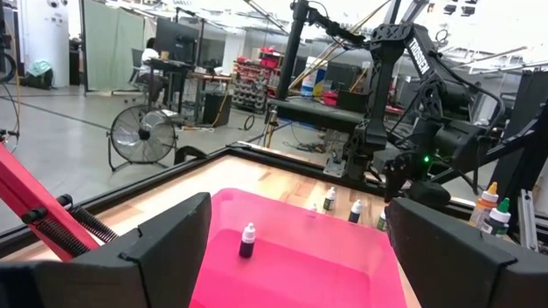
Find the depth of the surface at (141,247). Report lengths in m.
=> 0.062 meters
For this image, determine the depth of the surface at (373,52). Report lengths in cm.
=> 68.3 centimeters
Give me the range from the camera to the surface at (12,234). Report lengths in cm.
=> 35.0 centimeters
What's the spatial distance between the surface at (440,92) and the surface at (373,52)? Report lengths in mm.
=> 237 millimeters
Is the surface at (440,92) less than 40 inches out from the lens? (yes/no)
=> yes
